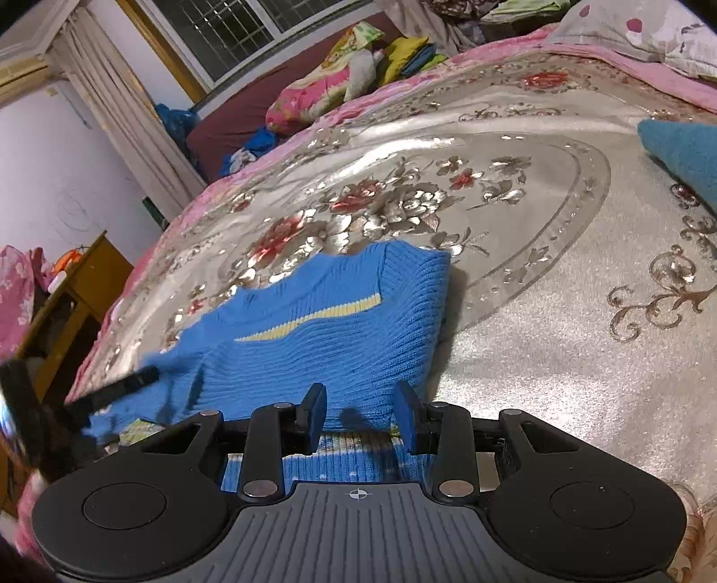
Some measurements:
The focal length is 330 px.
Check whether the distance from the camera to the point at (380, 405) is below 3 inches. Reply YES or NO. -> NO.
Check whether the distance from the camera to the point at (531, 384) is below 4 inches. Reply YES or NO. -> NO.
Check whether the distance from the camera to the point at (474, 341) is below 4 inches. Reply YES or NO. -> NO.
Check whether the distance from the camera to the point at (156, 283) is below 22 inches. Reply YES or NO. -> NO.
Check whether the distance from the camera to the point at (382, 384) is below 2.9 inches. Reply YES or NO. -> NO.
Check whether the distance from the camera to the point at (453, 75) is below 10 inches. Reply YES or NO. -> NO.
